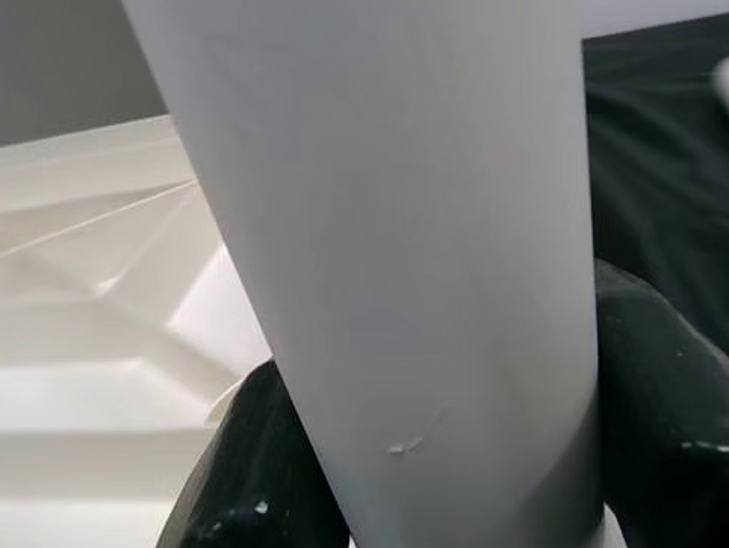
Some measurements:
estimated 3D distance, the spot at (682, 371) to the spot at (560, 454): 0.6 inches
the spot at (573, 497) → the spot at (306, 512) length: 1.1 inches
the spot at (378, 547) depth estimate: 2.7 inches
larger camera distance the spot at (682, 371) or the spot at (719, 329): the spot at (719, 329)
camera depth of the spot at (560, 454): 2.4 inches
the spot at (306, 512) distance to camera: 2.5 inches
point-to-point distance the spot at (378, 547)–the spot at (353, 463): 0.5 inches
distance from camera to the spot at (573, 497): 2.6 inches
